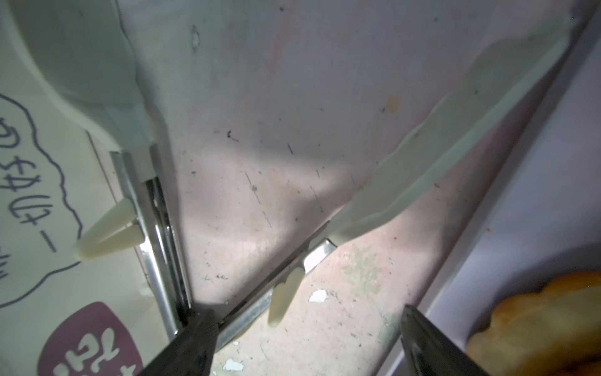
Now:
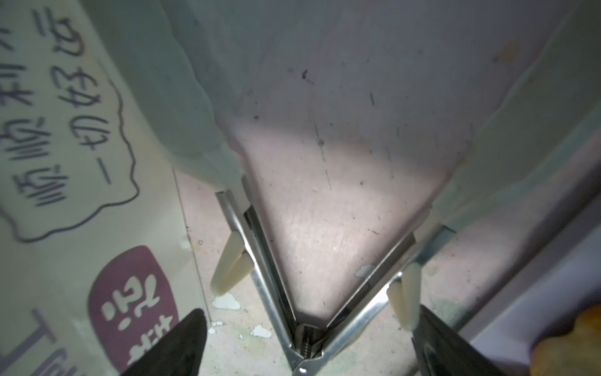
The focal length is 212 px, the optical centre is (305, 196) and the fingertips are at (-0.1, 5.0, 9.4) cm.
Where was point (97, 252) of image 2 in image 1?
[45, 318]
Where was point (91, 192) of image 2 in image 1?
[35, 264]
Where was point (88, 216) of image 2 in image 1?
[33, 287]
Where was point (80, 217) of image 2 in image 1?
[25, 289]
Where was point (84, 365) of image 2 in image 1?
out of view
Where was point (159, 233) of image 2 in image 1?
[114, 286]
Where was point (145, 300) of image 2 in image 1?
[102, 354]
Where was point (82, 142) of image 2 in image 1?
[23, 220]
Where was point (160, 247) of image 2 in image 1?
[117, 299]
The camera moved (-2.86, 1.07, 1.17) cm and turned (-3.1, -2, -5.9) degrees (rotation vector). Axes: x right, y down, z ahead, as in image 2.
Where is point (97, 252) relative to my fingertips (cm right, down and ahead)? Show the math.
Match in image 1: (45, 318)
Lens distortion: small
Without the rotation = (45, 318) rotated by (3.1, 2, 5.9) degrees = (59, 274)
Shift in x = 59 − 97 = -38 px
Pixels from centre = 59 − 305 = -246 px
Depth = (focal length × move right − pixels from centre × move ahead) ÷ shift = (212 × (-2.86) − (-246) × 1.17) ÷ (-38) = (-606.32 − (-287.82)) ÷ (-38) = -318.5 ÷ (-38) = 8.4 cm
Right of the camera ≈ -8.3 cm
Down from the camera ≈ 2.0 cm
From the fingertips = (right, down, depth) − fingertips = (-8.3, 2.0, 8.4) − (-0.1, 5.0, 9.4) = (-8.2, -3.0, -1.0) cm
Between the fingers? no
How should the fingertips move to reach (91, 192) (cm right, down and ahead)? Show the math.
Match in image 1: (35, 264)
Lens distortion: small
Without the rotation = (35, 264) rotated by (3.1, 2, 5.9) degrees = (52, 223)
Shift in x = 52 − 91 = -39 px
Pixels from centre = 52 − 305 = -253 px
Depth = (focal length × move right − pixels from centre × move ahead) ÷ shift = (212 × (-2.86) − (-253) × 1.17) ÷ (-39) = (-606.32 − (-296.01)) ÷ (-39) = -310.31 ÷ (-39) = 8.0 cm
Right of the camera = (x − centre x) × depth ÷ focal length = (91 − 305) × 8.0 ÷ 212 = -8.1 cm
Down from the camera = (y − centre y) × depth ÷ focal length = (192 − 196) × 8.0 ÷ 212 = -0.2 cm
From the fingertips = (right, down, depth) − fingertips = (-8.1, -0.2, 8.0) − (-0.1, 5.0, 9.4) = (-8.0, -5.2, -1.4) cm
Between the fingers? no
